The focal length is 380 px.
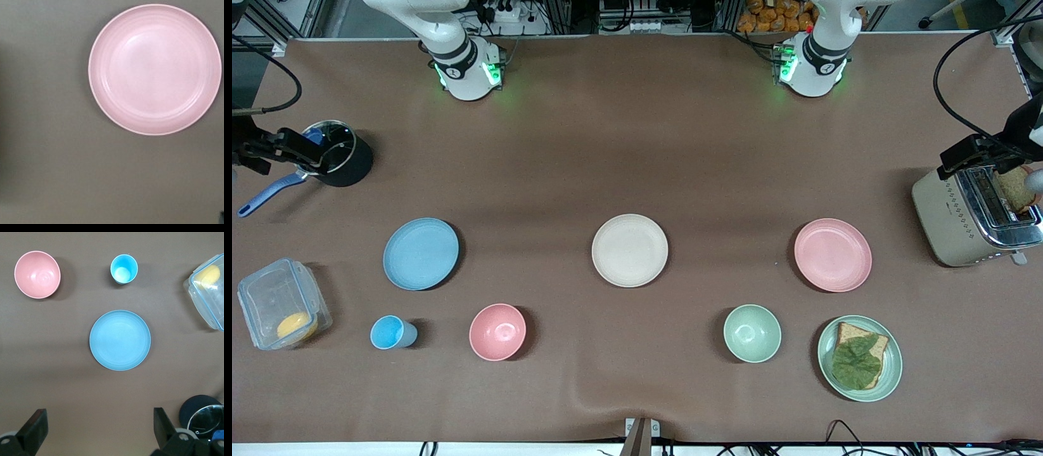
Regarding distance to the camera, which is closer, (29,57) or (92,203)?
(29,57)

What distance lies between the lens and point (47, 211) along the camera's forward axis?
2.159 ft

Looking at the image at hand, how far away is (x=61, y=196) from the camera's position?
0.650 m

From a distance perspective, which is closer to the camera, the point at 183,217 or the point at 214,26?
the point at 214,26

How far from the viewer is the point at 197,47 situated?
57.3cm

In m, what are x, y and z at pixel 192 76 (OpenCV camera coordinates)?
(0.125, -0.055, 0.585)

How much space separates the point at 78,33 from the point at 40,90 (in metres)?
0.109

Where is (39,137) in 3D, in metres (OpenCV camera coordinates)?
(-0.118, 0.041, 0.630)

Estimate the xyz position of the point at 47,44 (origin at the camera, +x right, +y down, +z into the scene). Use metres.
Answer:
(-0.099, -0.105, 0.594)

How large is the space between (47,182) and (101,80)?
194 millimetres

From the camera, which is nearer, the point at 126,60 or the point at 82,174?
the point at 126,60

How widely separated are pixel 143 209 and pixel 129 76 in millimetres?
225

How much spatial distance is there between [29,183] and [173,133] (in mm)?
252

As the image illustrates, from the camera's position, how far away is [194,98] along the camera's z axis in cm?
58.9

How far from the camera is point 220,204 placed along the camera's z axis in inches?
24.88

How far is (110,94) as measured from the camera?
1.963ft

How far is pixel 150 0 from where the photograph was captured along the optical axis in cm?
56.7

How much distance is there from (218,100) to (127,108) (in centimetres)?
14.3

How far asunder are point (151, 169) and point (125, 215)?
0.302 ft

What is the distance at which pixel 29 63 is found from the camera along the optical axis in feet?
1.976

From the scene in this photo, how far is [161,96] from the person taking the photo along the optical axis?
0.596 metres
